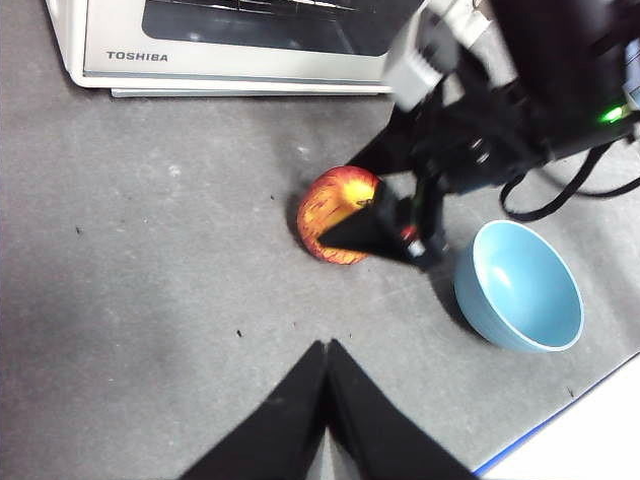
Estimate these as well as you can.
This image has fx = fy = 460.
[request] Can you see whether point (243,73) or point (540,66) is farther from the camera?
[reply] Point (243,73).
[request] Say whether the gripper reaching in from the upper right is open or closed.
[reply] Open
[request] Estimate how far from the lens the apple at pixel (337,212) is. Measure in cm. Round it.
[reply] 34 cm.
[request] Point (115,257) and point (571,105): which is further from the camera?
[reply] Point (115,257).
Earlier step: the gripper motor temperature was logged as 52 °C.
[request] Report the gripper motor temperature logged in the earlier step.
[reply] 52 °C
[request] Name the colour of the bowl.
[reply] Light blue
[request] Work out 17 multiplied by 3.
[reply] 51
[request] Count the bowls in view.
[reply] One
